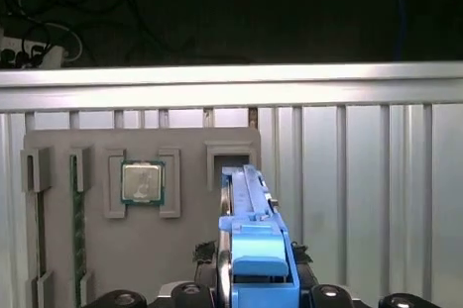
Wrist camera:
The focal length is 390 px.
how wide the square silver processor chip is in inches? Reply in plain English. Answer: roughly 1.3 in
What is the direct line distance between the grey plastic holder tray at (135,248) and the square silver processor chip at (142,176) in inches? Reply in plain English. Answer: The distance is about 2.7 in.
